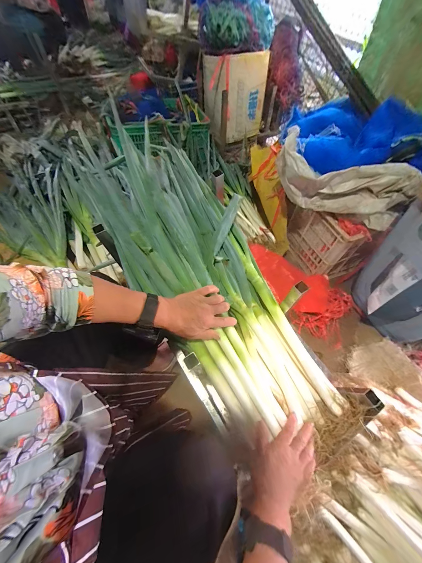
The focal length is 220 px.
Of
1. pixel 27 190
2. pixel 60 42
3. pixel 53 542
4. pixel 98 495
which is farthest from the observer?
pixel 60 42

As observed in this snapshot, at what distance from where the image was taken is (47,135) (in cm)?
121.5

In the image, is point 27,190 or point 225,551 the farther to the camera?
point 27,190

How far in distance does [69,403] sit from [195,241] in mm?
371

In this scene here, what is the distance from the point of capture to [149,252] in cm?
46.7

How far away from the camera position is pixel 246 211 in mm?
1133

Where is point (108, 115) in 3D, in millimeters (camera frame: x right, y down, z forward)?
(-549, -879, 1208)

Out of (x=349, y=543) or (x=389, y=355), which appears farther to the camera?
(x=389, y=355)

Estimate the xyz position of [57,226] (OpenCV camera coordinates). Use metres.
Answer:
(-0.717, -0.251, 1.026)

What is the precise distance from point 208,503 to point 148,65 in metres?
2.164

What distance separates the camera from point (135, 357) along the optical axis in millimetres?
628

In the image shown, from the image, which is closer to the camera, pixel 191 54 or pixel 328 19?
pixel 328 19

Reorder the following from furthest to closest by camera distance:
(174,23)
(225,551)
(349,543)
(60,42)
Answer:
1. (60,42)
2. (174,23)
3. (225,551)
4. (349,543)

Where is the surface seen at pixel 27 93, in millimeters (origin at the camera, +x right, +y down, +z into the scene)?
(-1345, -1368, 1666)

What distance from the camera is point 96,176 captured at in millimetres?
613

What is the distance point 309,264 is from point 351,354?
40.3 cm

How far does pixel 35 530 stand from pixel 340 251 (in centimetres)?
96.4

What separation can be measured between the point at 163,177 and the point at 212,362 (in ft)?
1.504

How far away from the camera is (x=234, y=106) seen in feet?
3.877

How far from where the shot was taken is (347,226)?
769 millimetres

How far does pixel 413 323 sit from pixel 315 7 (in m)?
1.498

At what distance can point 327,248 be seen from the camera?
0.866 meters

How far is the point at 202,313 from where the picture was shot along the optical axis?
16.96 inches
